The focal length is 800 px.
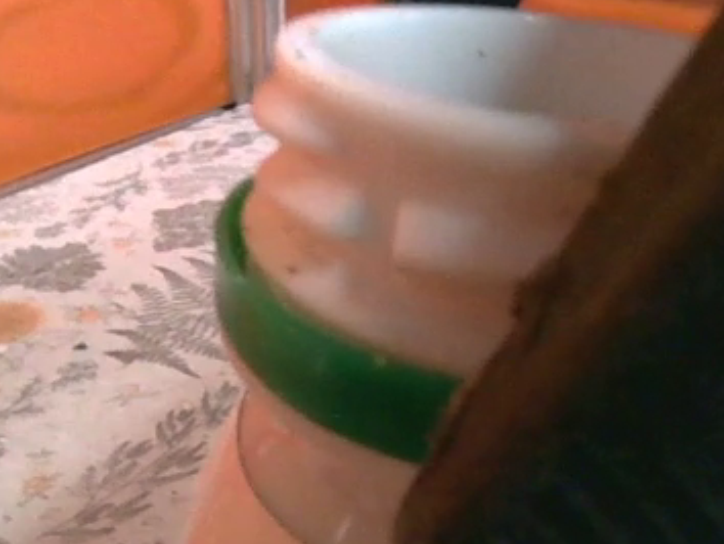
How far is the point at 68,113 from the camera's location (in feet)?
2.001

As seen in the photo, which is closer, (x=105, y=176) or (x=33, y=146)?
(x=105, y=176)

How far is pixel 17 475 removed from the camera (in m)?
0.296

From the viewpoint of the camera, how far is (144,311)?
40.2 cm

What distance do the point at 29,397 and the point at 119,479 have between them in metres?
0.071

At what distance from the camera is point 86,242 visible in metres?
0.469

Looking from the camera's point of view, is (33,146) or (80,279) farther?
(33,146)

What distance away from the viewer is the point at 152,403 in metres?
0.336

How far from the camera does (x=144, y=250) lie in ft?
1.512

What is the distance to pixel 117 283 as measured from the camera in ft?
1.399

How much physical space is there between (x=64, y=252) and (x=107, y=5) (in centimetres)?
24.5

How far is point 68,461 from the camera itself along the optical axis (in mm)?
303

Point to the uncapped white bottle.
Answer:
(418, 154)

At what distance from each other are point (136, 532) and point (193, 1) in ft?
1.715

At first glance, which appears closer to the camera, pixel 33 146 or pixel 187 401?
pixel 187 401

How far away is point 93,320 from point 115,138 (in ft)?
0.973

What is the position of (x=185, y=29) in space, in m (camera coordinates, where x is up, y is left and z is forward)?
(0.199, 0.146, 0.686)

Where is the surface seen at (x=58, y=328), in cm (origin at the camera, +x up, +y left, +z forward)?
(-2.8, 14.7, 38.6)
